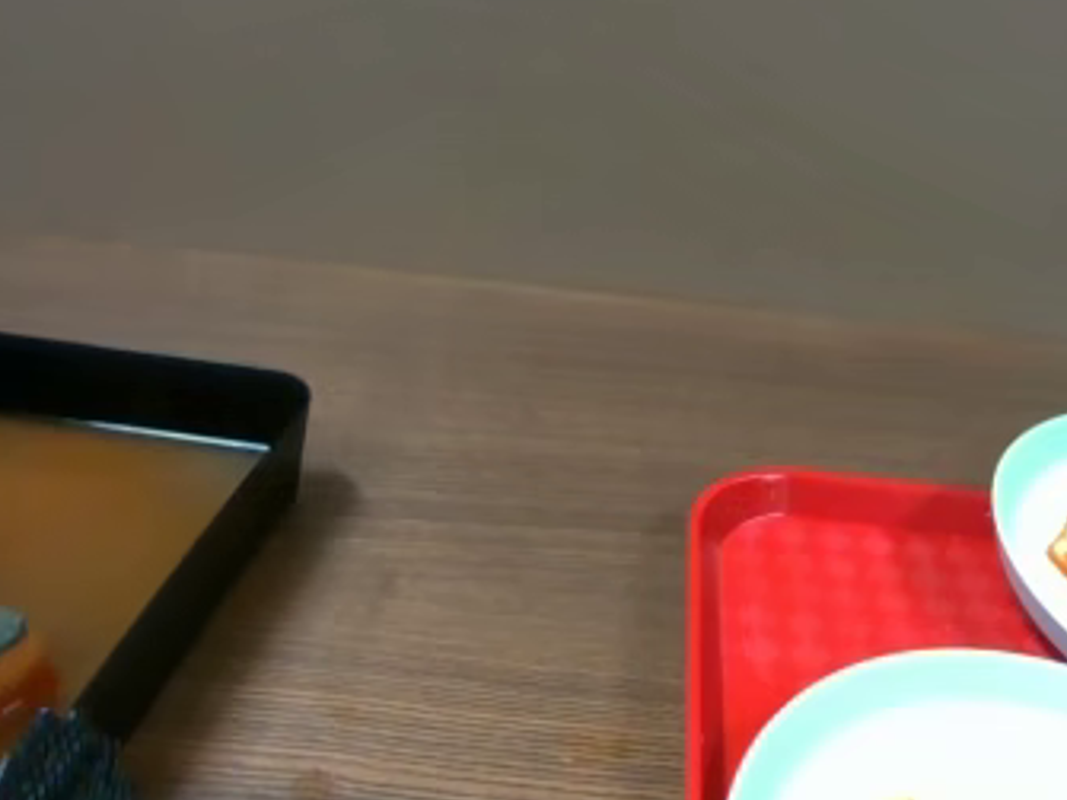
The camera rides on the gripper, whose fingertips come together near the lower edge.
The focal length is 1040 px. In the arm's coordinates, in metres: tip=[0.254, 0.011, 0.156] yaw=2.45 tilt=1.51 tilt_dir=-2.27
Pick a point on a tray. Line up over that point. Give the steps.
Tray: at (775, 607)
Where the gripper would land: below the picture
Offset right in the picture ≈ 0.068 m
Offset up in the picture ≈ 0.229 m
Picture right, in the arm's axes = (cos(yaw), sin(yaw)) = (cos(2.45), sin(2.45)) = (-0.770, 0.638)
Picture up, in the arm's axes = (-sin(yaw), cos(yaw)) = (-0.638, -0.770)
Move = offset right * picture right + offset up * picture up = 0.068 * (-0.770, 0.638) + 0.229 * (-0.638, -0.770) = (-0.198, -0.133) m
New position = tip + move = (0.254, 0.011) + (-0.198, -0.133) = (0.056, -0.122) m
Distance to move = sqrt((-0.198)^2 + (-0.133)^2) = 0.239 m
Lined up before the move (within 0.02 m)? 0.239 >= 0.02, so no
